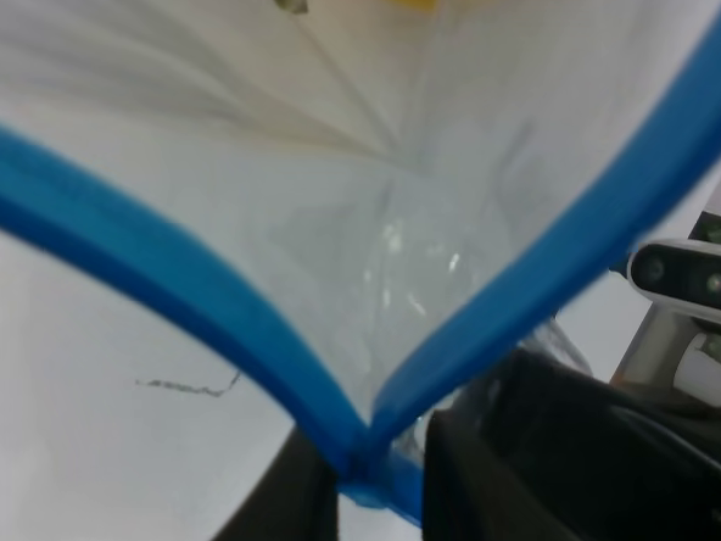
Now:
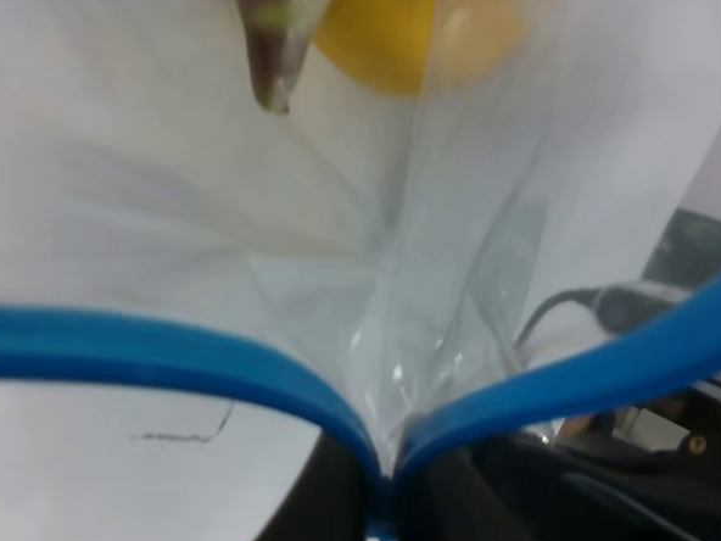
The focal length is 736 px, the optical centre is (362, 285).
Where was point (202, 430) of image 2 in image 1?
[213, 384]
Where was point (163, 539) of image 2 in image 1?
[173, 500]
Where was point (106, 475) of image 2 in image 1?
[111, 426]
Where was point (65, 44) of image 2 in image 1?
out of view
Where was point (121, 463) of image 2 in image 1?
[127, 414]
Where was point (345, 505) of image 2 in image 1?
on the gripper
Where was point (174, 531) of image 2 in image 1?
[184, 493]
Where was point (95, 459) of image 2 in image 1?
[99, 407]
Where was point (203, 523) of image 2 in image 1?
[215, 486]
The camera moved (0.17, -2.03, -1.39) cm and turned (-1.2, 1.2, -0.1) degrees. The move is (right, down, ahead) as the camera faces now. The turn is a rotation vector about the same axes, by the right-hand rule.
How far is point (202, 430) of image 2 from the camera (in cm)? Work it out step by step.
Same point in image 1: (213, 384)
Lens distortion: small
Corrected for the turn = (213, 384) rotated by (1.2, -1.2, 0.1) degrees = (197, 368)
Parallax in y = 368 − 430 = -62 px
Pixels from centre = 368 − 285 = 83 px
Depth = (focal length × move down − pixels from centre × move ahead) ÷ parallax = (736 × (-2.03) − 83 × (-1.39)) ÷ (-62) = (-1494.08 − (-115.37)) ÷ (-62) = -1378.71 ÷ (-62) = 22.2 cm
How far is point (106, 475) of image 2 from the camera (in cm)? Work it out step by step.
Same point in image 1: (111, 426)
Lens distortion: small
Corrected for the turn = (111, 426) rotated by (1.2, -1.2, 0.1) degrees = (94, 411)
Parallax in y = 411 − 475 = -64 px
Pixels from centre = 411 − 285 = 126 px
Depth = (focal length × move down − pixels from centre × move ahead) ÷ parallax = (736 × (-2.03) − 126 × (-1.39)) ÷ (-64) = (-1494.08 − (-175.14)) ÷ (-64) = -1318.94 ÷ (-64) = 20.6 cm
